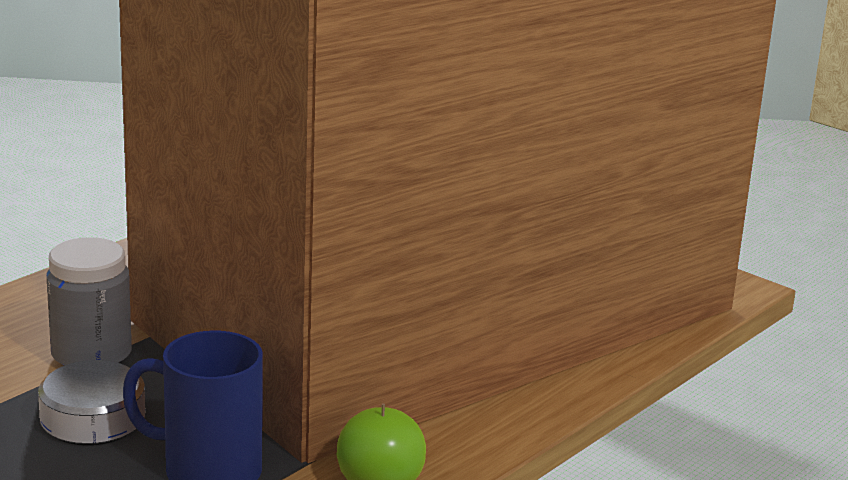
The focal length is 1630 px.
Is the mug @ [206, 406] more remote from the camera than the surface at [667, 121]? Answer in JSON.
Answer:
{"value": false}
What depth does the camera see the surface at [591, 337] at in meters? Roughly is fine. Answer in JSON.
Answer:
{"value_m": 1.5}
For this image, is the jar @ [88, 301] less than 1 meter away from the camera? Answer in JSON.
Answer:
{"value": false}
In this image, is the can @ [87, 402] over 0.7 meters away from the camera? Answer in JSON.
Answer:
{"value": true}
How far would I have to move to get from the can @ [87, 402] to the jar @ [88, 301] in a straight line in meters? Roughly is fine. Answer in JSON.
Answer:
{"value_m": 0.1}
